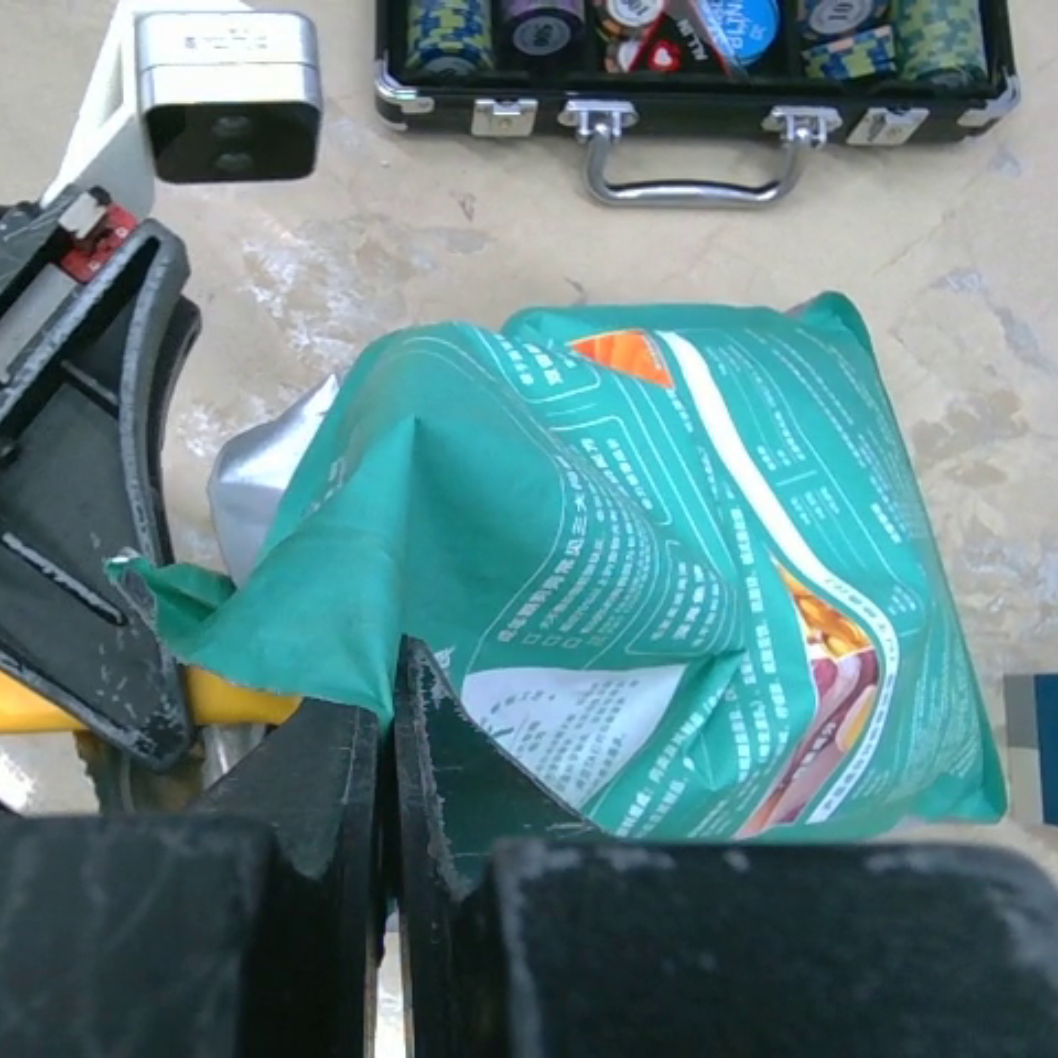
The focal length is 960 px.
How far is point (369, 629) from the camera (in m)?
0.116
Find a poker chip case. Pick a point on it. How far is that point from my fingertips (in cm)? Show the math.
Where the fingertips would meet: pixel (384, 712), depth ≈ 14.8 cm
Poker chip case: pixel (803, 76), depth ≈ 45.4 cm
Forward = object depth − fingertip depth = 45.4 − 14.8 = 30.6 cm
Right of the fingertips ≈ 19.6 cm
Down from the fingertips ≈ -24.9 cm
Straight-line distance = √(forward² + right² + down²) = √(30.6² + 19.6² + (-24.9)²) = 44.1 cm
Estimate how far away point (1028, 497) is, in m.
0.446
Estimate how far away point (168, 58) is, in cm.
21.8
